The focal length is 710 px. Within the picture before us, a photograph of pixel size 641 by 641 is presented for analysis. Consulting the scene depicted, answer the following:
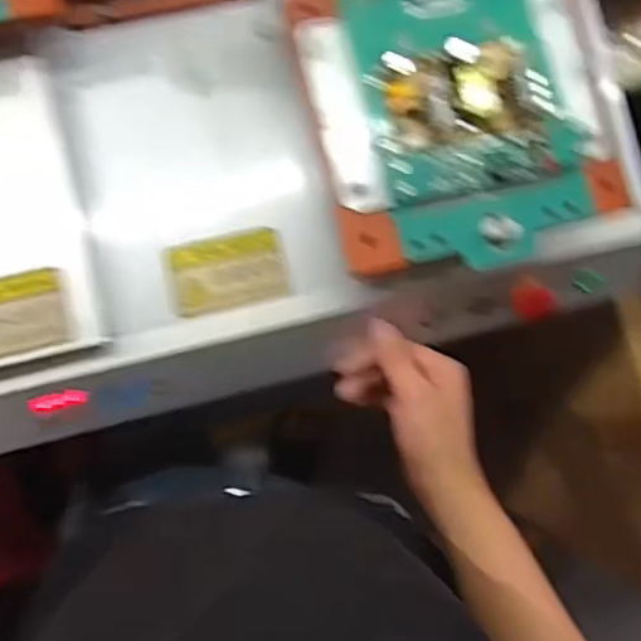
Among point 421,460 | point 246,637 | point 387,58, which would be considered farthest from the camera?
point 421,460

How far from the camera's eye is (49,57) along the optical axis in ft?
1.643

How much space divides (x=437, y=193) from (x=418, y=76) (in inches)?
2.91

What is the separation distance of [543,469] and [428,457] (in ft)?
1.820

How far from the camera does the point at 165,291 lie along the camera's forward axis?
50.1 cm

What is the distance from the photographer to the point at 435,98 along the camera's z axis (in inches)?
17.57

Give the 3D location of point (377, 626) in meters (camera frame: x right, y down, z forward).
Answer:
(0.028, 0.150, 0.344)

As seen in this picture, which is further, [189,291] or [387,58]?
[189,291]

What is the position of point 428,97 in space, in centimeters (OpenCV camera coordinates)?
(6.8, -13.9, 44.5)

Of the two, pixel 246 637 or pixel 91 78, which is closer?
pixel 246 637

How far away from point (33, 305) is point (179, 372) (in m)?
0.111

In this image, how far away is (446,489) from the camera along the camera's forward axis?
486mm

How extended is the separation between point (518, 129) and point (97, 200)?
11.28 inches

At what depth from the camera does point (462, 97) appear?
0.455 metres

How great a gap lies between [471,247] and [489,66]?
0.379 ft

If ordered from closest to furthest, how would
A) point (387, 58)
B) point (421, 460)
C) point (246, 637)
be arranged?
point (246, 637), point (387, 58), point (421, 460)

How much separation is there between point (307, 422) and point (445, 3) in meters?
0.940

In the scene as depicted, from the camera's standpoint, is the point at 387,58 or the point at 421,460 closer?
the point at 387,58

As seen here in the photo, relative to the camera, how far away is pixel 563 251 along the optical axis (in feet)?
1.840

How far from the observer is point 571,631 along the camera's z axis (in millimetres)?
443

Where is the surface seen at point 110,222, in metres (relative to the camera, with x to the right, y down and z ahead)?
(-0.145, -0.067, 0.493)

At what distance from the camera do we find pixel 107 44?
0.506 m

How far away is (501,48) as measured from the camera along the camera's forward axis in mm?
471
